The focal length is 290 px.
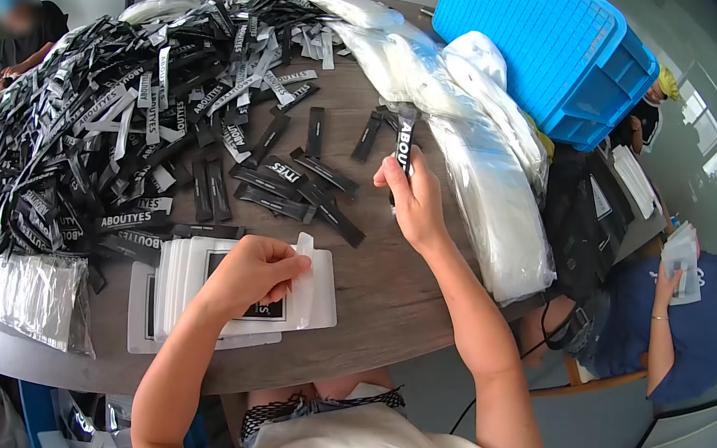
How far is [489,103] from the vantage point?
45.7cm

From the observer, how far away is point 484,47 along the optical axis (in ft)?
1.754

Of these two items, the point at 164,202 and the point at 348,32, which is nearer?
the point at 164,202

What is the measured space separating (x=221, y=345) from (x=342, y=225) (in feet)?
0.714

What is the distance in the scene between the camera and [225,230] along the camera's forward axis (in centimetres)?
35.0

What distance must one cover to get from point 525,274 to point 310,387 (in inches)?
16.44

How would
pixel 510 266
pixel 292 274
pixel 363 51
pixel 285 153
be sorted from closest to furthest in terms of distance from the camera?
1. pixel 292 274
2. pixel 510 266
3. pixel 285 153
4. pixel 363 51

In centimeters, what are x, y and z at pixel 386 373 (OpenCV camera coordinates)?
(5.9, 29.9, 52.3)

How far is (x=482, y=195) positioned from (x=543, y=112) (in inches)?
14.06

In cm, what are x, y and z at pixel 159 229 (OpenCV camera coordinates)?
(-27.1, 0.5, 32.4)

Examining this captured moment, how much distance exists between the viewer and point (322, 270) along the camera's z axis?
1.147 ft

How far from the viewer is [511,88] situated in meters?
0.585

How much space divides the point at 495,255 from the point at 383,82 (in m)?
0.391

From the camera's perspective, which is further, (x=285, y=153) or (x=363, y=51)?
(x=363, y=51)

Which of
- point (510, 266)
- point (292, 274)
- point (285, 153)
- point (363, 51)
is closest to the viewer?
point (292, 274)

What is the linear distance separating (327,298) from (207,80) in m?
0.469

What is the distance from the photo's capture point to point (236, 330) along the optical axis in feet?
0.971

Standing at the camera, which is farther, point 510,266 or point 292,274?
point 510,266

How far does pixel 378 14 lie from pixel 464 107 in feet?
1.296

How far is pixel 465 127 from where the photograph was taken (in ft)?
1.322

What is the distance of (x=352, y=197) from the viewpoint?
41.4 cm

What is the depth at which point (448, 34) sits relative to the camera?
744 mm

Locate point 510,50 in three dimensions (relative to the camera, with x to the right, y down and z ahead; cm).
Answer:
(37.9, -43.1, 54.4)
